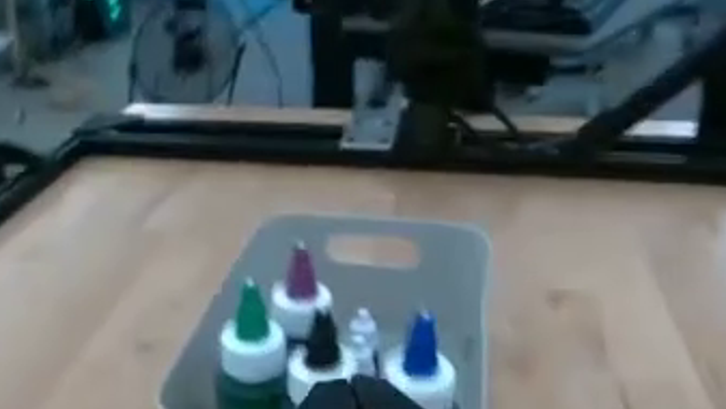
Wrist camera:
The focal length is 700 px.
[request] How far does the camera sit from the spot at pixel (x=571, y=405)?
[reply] 401mm.
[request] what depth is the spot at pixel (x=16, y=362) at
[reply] 419mm.
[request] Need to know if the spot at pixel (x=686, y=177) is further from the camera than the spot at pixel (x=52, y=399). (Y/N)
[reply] Y.
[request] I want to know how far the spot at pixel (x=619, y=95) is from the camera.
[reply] 706mm.
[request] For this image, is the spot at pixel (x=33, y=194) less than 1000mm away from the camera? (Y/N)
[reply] Y.
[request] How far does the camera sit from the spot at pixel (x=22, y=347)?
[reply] 433mm.
